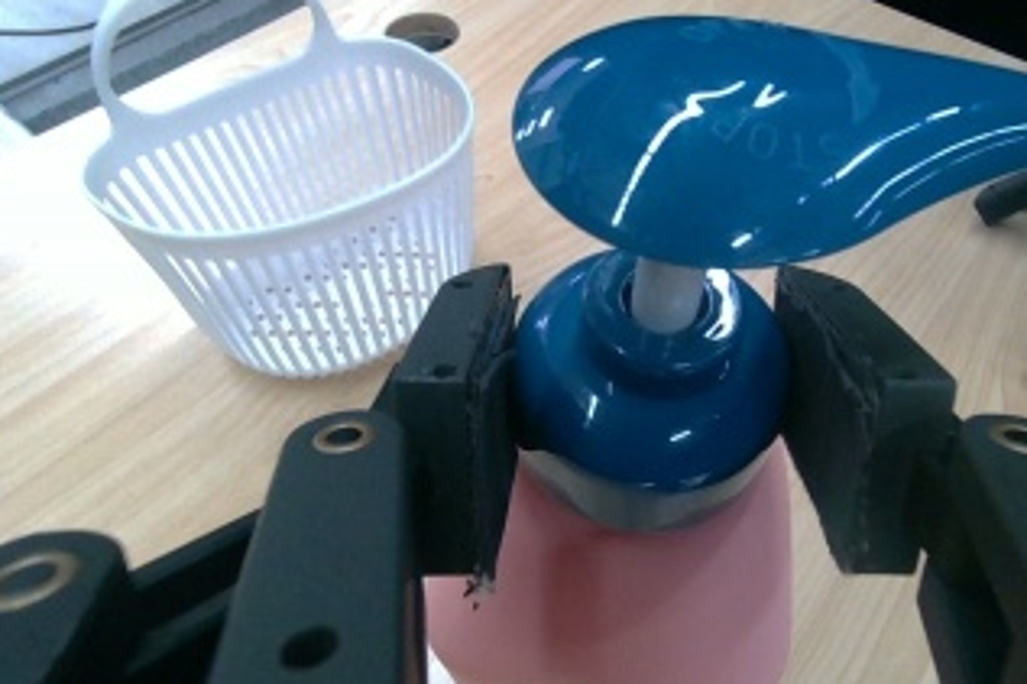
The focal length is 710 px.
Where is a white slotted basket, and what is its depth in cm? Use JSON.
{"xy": [286, 189], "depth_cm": 31.8}
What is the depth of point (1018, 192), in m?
0.36
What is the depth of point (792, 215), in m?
0.06
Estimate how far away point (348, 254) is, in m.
0.25
